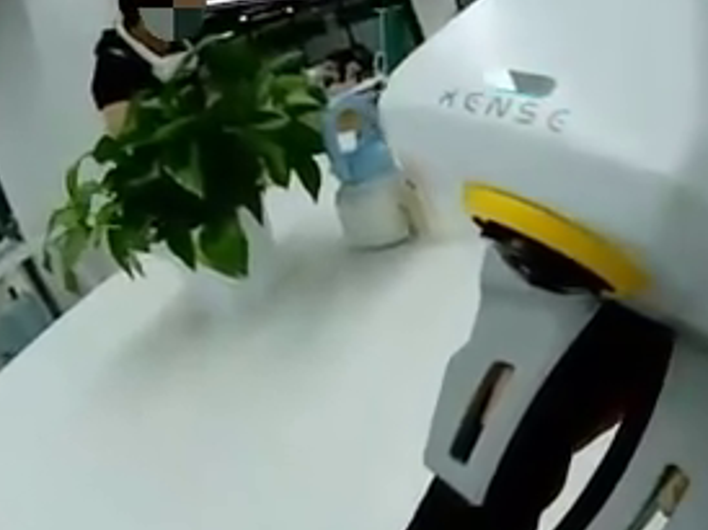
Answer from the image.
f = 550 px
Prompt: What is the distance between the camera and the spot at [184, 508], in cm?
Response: The spot at [184, 508] sits about 40.1 centimetres away.

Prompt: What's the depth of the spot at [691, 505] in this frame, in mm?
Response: It's about 85 millimetres away.

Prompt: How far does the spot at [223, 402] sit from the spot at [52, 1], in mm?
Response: Somewhere around 2840 millimetres.

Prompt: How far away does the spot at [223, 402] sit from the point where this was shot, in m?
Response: 0.526 metres or so.

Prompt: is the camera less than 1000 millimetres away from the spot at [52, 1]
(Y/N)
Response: N

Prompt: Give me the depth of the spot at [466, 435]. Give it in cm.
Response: Roughly 13.3 centimetres.

